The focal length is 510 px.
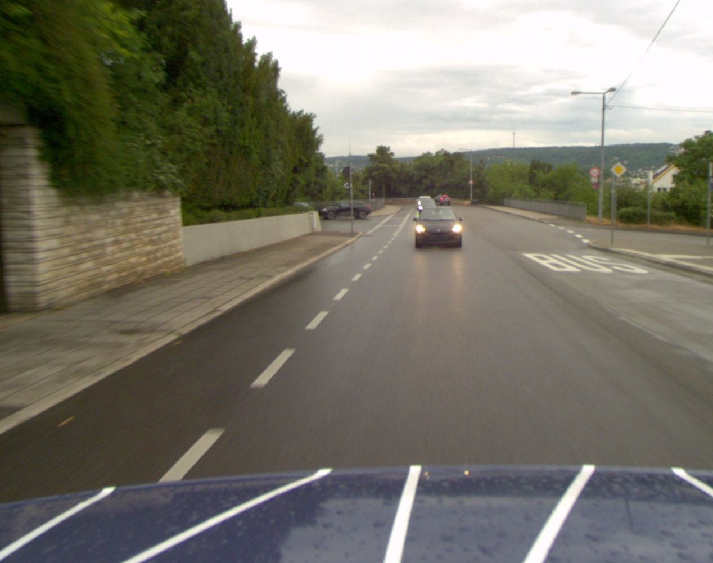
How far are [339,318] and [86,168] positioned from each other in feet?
14.5

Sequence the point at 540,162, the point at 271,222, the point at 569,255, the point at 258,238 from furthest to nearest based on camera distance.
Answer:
the point at 540,162 → the point at 271,222 → the point at 258,238 → the point at 569,255

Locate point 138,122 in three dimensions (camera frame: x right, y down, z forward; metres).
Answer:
(-4.23, -3.18, 10.34)

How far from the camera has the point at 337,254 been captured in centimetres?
1701

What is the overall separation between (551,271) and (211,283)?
25.2ft

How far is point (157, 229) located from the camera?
10887mm

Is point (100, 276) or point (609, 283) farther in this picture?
point (609, 283)

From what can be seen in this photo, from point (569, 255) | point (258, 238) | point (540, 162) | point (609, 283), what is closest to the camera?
point (609, 283)

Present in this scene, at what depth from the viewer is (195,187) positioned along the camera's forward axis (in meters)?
13.5

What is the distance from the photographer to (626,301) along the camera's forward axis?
825 cm

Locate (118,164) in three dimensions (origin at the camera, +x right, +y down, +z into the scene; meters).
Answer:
(-3.90, -2.00, 8.92)

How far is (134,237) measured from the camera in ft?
33.0

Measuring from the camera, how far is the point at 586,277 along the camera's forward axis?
1098 centimetres

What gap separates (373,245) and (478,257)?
5.98 m

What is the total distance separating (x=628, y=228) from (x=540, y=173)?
36.2m

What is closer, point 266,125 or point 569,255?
point 569,255

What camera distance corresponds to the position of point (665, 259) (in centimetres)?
1301

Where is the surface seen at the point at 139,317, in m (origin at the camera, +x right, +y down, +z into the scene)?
(-3.10, 0.47, 8.13)

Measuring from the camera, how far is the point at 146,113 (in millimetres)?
10680

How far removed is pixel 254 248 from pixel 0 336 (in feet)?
32.3

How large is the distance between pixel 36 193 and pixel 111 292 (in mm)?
2342

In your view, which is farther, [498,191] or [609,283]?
[498,191]

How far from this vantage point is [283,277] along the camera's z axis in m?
11.5
